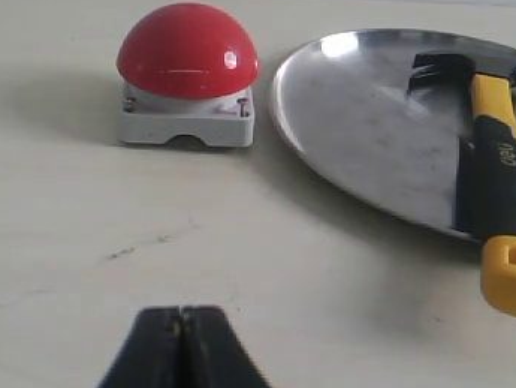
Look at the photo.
> Verify: width of the red dome > 2 inches?
Yes
